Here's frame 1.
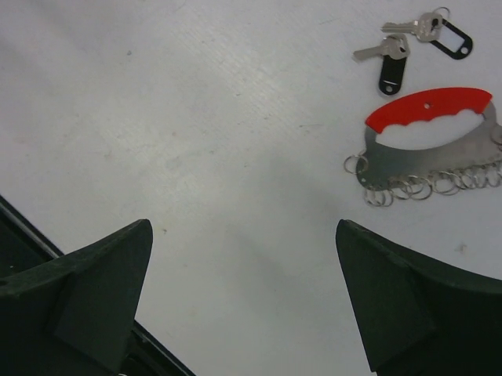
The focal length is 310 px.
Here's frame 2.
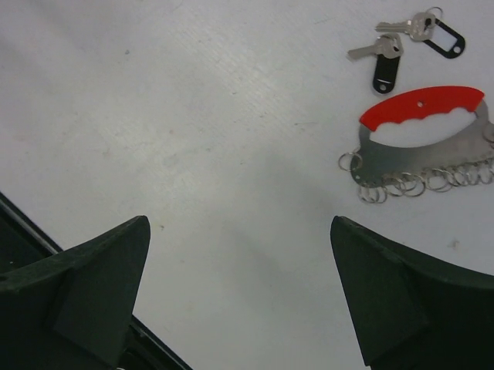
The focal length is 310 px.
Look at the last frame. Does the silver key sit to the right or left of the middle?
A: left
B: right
B: right
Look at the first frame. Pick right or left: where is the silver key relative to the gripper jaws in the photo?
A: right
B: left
A: right
